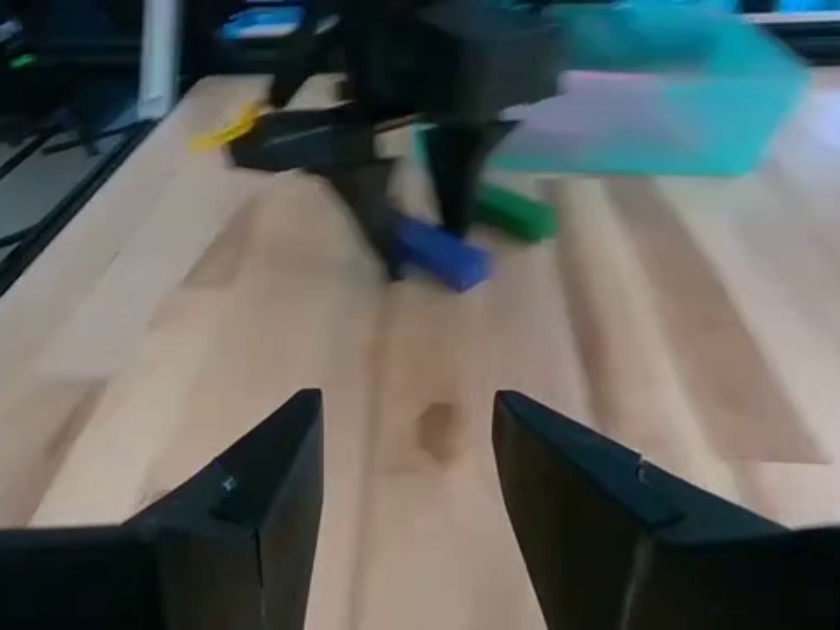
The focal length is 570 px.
Decreasing the gripper's distance from the green block at (517,216) requires a lateral move to the right.
The blue block at (438,254) is, relative to the gripper in this image, on the right.
